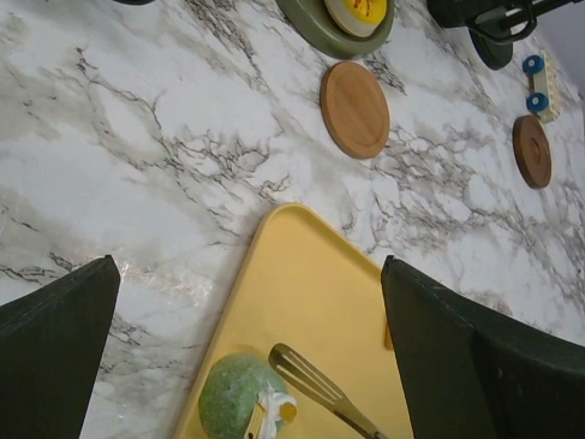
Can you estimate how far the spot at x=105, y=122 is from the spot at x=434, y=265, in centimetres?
35.3 cm

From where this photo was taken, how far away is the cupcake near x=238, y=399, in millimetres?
273 mm

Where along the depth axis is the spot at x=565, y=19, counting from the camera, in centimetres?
80.9 cm

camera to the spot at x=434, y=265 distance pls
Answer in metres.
0.490 m

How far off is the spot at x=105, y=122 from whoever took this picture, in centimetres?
27.0 cm

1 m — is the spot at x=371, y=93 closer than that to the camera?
yes

